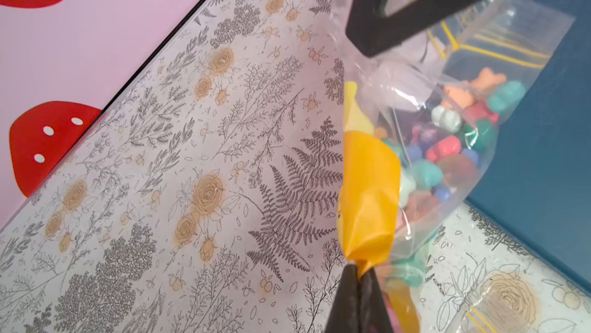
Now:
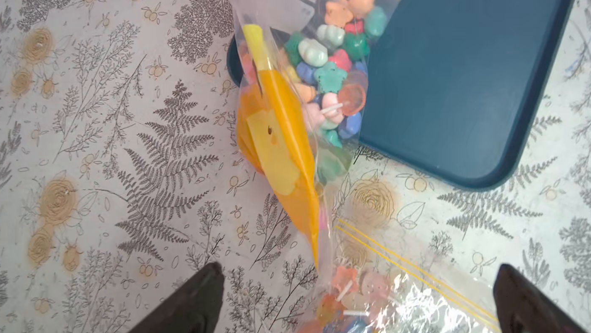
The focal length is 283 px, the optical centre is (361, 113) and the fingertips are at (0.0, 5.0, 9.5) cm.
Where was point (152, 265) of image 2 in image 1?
[272, 283]
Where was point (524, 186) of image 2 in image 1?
out of view
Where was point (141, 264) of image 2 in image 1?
[263, 278]
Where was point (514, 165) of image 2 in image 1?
out of view
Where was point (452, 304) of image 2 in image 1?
out of view
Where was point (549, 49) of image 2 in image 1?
out of view
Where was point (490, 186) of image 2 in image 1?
out of view
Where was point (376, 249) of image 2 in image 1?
out of view
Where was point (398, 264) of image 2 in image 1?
out of view
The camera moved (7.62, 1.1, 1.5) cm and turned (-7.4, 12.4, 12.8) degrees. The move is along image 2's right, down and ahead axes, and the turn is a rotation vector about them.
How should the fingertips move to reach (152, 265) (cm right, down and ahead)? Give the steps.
Same point in image 1: (272, 283)
Lens distortion: small
With the camera's turn undone = (272, 283) rotated by (7.4, -12.4, -12.8) degrees = (247, 270)
Parallax in x = 247 − 152 = 95 px
Pixels from centre = 247 − 361 = -114 px
Depth = (focal length × move right − pixels from centre × move ahead) ÷ parallax = (283 × 7.62 − (-114) × 1.5) ÷ 95 = (2156.46 − (-171)) ÷ 95 = 2327.46 ÷ 95 = 24.5 cm
Right of the camera ≈ -18.1 cm
Down from the camera ≈ 12.3 cm
Offset = (right, down, depth) − fingertips = (-18.1, 12.3, 24.5) − (0.0, 5.0, 9.5) = (-18.1, 7.3, 15.0) cm
Would closing now pinch that exact spot? no
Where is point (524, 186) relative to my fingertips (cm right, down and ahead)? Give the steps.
Same point in image 1: out of view, so can't triangulate
Estimated depth ≈ 22.0 cm
Right of the camera ≈ 12.7 cm
Down from the camera ≈ 5.4 cm
Offset = (right, down, depth) − fingertips = (12.7, 5.4, 22.0) − (0.0, 5.0, 9.5) = (12.7, 0.4, 12.5) cm
Would closing now pinch that exact spot? no
